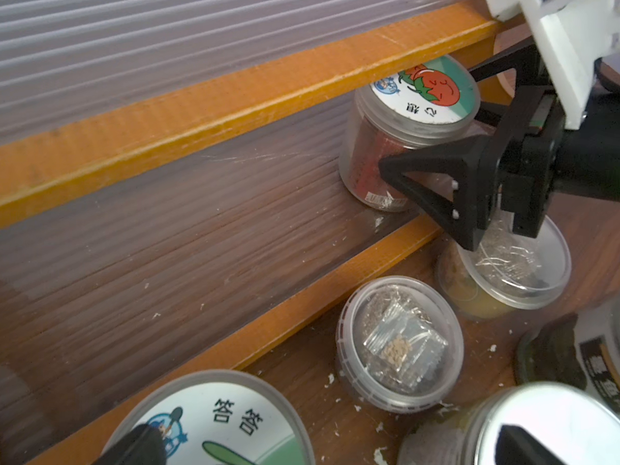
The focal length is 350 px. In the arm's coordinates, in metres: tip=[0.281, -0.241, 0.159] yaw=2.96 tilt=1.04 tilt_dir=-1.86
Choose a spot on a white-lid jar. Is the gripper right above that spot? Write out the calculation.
White-lid jar: pixel (569, 444)
Where the gripper would land: (300, 436)
Offset right in the picture ≈ 0.113 m
Offset up in the picture ≈ -0.004 m
Picture right, in the arm's axes = (cos(yaw), sin(yaw)) = (cos(2.96), sin(2.96)) = (-0.984, 0.181)
Picture up, in the arm's axes = (-sin(yaw), cos(yaw)) = (-0.181, -0.984)
Move = offset right * picture right + offset up * picture up = 0.113 * (-0.984, 0.181) + (-0.004) * (-0.181, -0.984) = (-0.110, 0.024) m
New position = tip + move = (0.281, -0.241) + (-0.110, 0.024) = (0.171, -0.217) m
Length of the move = sqrt((-0.110)^2 + 0.024^2) = 0.113 m
Lined up (within 0.02 m)? 0.113 >= 0.02, so no
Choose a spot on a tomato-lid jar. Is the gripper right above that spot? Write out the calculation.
Tomato-lid jar: pixel (407, 129)
Where the gripper would land: (300, 436)
Offset right in the picture ≈ 0.063 m
Offset up in the picture ≈ 0.160 m
Picture right, in the arm's axes = (cos(yaw), sin(yaw)) = (cos(2.96), sin(2.96)) = (-0.984, 0.181)
Picture up, in the arm's axes = (-sin(yaw), cos(yaw)) = (-0.181, -0.984)
Move = offset right * picture right + offset up * picture up = 0.063 * (-0.984, 0.181) + 0.160 * (-0.181, -0.984) = (-0.091, -0.146) m
New position = tip + move = (0.281, -0.241) + (-0.091, -0.146) = (0.190, -0.387) m
Length of the move = sqrt((-0.091)^2 + (-0.146)^2) = 0.172 m
Lined up (within 0.02 m)? 0.172 >= 0.02, so no
